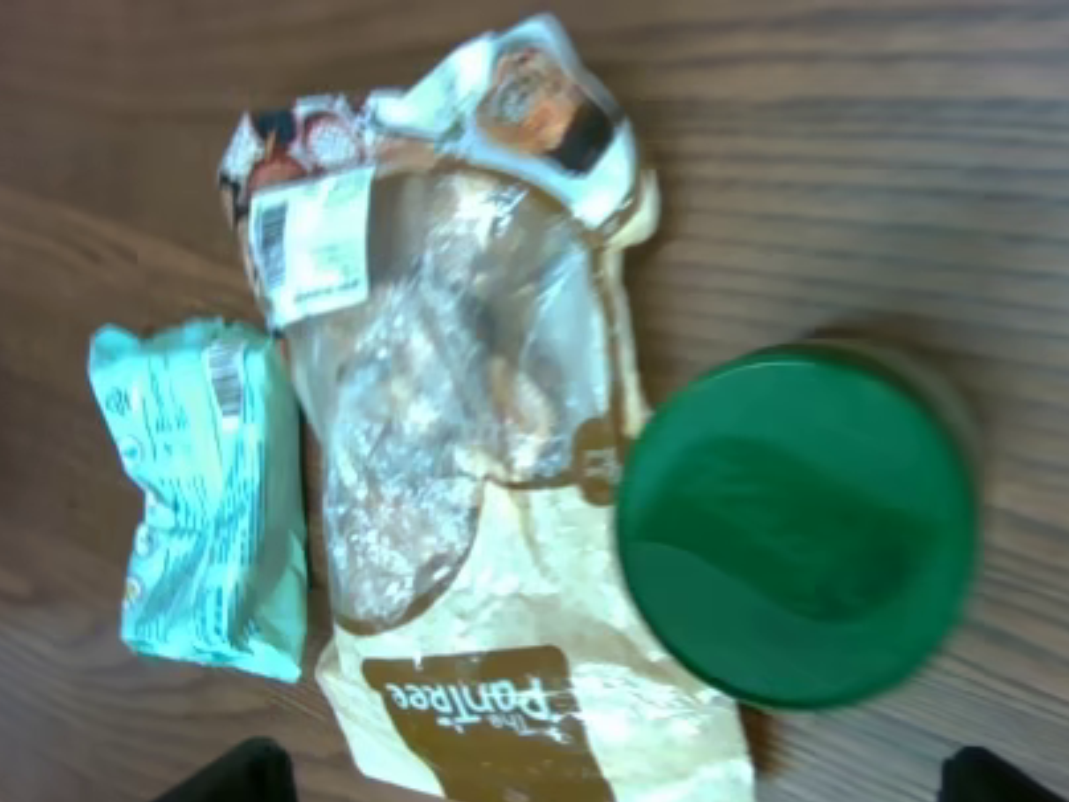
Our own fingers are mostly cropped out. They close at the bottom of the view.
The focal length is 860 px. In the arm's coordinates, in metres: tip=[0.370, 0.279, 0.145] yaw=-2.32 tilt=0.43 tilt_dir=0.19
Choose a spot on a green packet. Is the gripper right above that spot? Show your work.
Green packet: pixel (189, 385)
Where the gripper would land: (767, 605)
Error right in the picture ≈ -0.208 m
Error up in the picture ≈ 0.027 m
Picture right, in the arm's axes = (cos(yaw), sin(yaw)) = (cos(-2.32), sin(-2.32)) = (-0.681, -0.732)
Picture up, in the arm's axes = (-sin(yaw), cos(yaw)) = (0.732, -0.681)
Move = error right × picture right + error up × picture up = -0.208 × (-0.681, -0.732) + 0.027 × (0.732, -0.681) = (0.161, 0.134) m
Goal = tip + move = (0.370, 0.279) + (0.161, 0.134) = (0.531, 0.413) m
Length of the move = √(0.161² + 0.134²) = 0.209 m
Lined up (within 0.02 m)? 0.209 ≥ 0.02, so no
